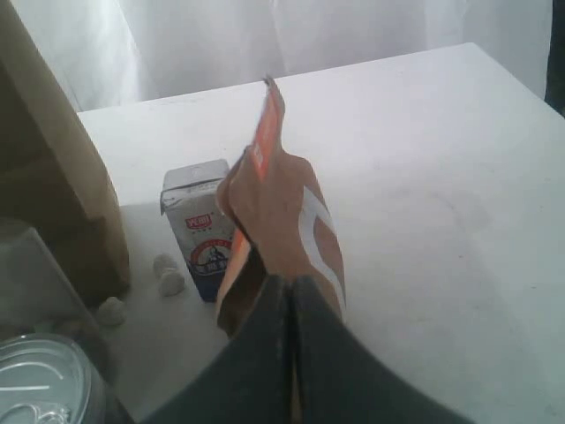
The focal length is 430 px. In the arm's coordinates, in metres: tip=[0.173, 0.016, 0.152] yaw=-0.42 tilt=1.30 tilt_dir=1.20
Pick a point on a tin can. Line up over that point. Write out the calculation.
Tin can: pixel (39, 380)
Where the gripper would land: below the image
Gap right in the image ≈ -0.107 m
Gap up in the image ≈ 0.020 m
Image right, in the arm's axes = (cos(yaw), sin(yaw)) = (cos(-0.42), sin(-0.42)) = (0.913, -0.408)
Image up, in the arm's axes = (-sin(yaw), cos(yaw)) = (0.408, 0.913)
Move = gap right × image right + gap up × image up = -0.107 × (0.913, -0.408) + 0.020 × (0.408, 0.913) = (-0.090, 0.062) m
New position = tip + move = (0.173, 0.016) + (-0.090, 0.062) = (0.083, 0.078) m
Distance to move = √((-0.090)² + 0.062²) = 0.109 m
Lined up before moving (within 0.02 m)? 0.109 ≥ 0.02, so no
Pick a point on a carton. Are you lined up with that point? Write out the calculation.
Carton: pixel (199, 229)
Where the gripper would land: below the image
Gap right in the image ≈ -0.073 m
Gap up in the image ≈ 0.154 m
Image right, in the arm's axes = (cos(yaw), sin(yaw)) = (cos(-0.42), sin(-0.42)) = (0.913, -0.408)
Image up, in the arm's axes = (-sin(yaw), cos(yaw)) = (0.408, 0.913)
Move = gap right × image right + gap up × image up = -0.073 × (0.913, -0.408) + 0.154 × (0.408, 0.913) = (-0.004, 0.170) m
New position = tip + move = (0.173, 0.016) + (-0.004, 0.170) = (0.169, 0.186) m
Distance to move = √((-0.004)² + 0.170²) = 0.170 m
Lined up (within 0.02 m)? 0.170 ≥ 0.02, so no
